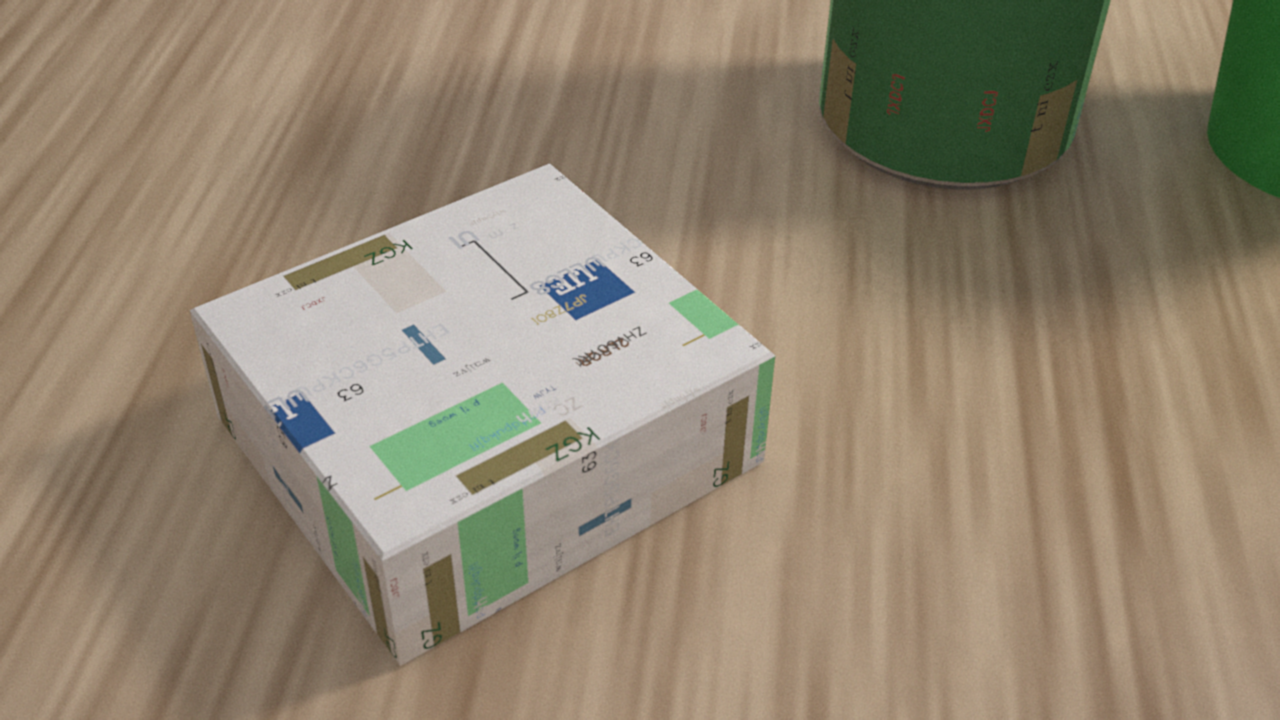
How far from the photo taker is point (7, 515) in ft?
0.897

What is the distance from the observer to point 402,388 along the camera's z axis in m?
0.257

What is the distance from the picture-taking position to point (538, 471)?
242 mm

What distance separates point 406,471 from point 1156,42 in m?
0.272

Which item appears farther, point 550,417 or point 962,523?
point 962,523

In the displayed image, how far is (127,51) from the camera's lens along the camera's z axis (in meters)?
0.396

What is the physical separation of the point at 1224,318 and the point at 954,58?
0.084 meters

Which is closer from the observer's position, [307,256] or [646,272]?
[646,272]

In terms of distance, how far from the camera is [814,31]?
40.9 cm

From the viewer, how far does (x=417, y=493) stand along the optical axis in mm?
238

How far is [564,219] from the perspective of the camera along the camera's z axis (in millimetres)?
293

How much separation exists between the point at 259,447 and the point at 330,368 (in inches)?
0.95

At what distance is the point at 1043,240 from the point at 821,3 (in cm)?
11.9

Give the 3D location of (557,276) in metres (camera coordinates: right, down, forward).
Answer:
(-0.016, -0.016, 0.280)

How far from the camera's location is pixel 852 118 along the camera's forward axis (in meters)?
0.352

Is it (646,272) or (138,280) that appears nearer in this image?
(646,272)

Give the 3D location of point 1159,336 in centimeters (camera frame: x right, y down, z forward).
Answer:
(11.4, -0.5, 31.5)

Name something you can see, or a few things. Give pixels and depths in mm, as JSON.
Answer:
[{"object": "box", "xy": [482, 400], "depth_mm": 255}]
